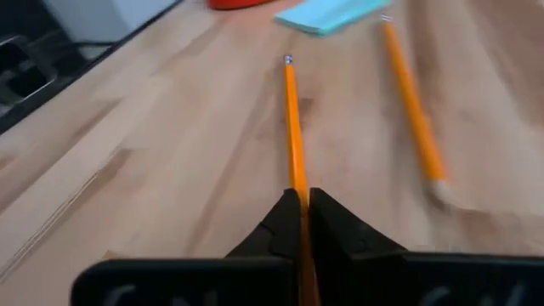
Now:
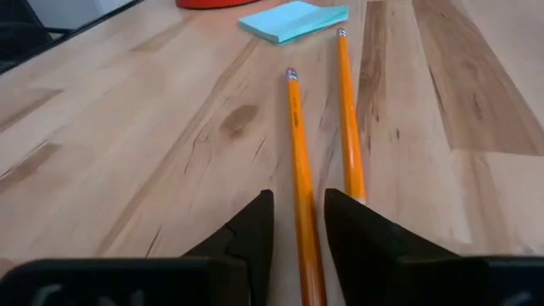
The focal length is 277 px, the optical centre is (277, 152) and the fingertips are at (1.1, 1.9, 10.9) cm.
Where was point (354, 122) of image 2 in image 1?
[418, 106]
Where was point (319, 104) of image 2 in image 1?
[374, 93]
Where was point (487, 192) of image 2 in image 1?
out of view
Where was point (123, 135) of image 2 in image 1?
[188, 135]
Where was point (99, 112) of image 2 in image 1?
[160, 115]
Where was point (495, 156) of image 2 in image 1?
out of view
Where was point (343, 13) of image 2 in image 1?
out of view
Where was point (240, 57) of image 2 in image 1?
[283, 53]
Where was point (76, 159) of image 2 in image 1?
[151, 160]
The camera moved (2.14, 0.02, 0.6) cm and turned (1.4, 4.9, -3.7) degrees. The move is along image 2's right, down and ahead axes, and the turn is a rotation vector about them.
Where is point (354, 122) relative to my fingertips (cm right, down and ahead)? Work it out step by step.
Match in image 1: (418, 106)
Lens distortion: small
Without the rotation = (418, 106) rotated by (-1.4, -4.9, 3.7) degrees = (391, 123)
Disparity in x = 391 - 354 = 37 px
Pixels from centre = 391 - 277 = 114 px
Depth = (focal length × move right - pixels from centre × move ahead) / disparity = (277 × 2.14 - 114 × 0.6) / 37 = (592.78 - 68.4) / 37 = 524.38 / 37 = 14.2 cm
Right of the camera = (x - centre x) × depth / focal length = (354 - 277) × 14.2 / 277 = 3.9 cm
Down from the camera = (y - centre y) × depth / focal length = (122 - 152) × 14.2 / 277 = -1.5 cm
From the fingertips = (right, down, depth) - fingertips = (3.9, -1.5, 14.2) - (1.1, 1.9, 10.9) = (2.8, -3.4, 3.3) cm
If I closed now, would that point be between the fingertips? no
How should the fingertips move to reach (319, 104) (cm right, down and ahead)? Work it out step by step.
Match in image 1: (374, 93)
Lens distortion: small
Without the rotation = (374, 93) rotated by (-1.4, -4.9, 3.7) degrees = (351, 107)
Disparity in x = 351 - 319 = 32 px
Pixels from centre = 351 - 277 = 74 px
Depth = (focal length × move right - pixels from centre × move ahead) / disparity = (277 × 2.14 - 74 × 0.6) / 32 = (592.78 - 44.4) / 32 = 548.38 / 32 = 17.1 cm
Right of the camera = (x - centre x) × depth / focal length = (319 - 277) × 17.1 / 277 = 2.6 cm
Down from the camera = (y - centre y) × depth / focal length = (104 - 152) × 17.1 / 277 = -3.0 cm
From the fingertips = (right, down, depth) - fingertips = (2.6, -3.0, 17.1) - (1.1, 1.9, 10.9) = (1.5, -4.9, 6.2) cm
If I closed now, would that point be between the fingertips? no
